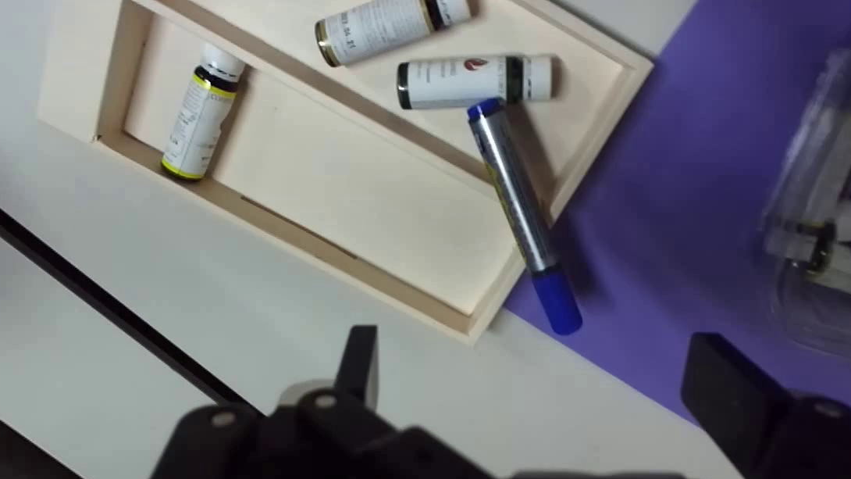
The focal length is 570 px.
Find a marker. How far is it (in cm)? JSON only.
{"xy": [514, 196], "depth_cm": 28.9}
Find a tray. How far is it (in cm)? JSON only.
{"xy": [346, 172], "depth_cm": 33.9}
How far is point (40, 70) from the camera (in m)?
0.34
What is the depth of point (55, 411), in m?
0.46
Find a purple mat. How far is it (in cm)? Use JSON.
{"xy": [644, 204], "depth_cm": 32.3}
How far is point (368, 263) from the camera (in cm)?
36.0
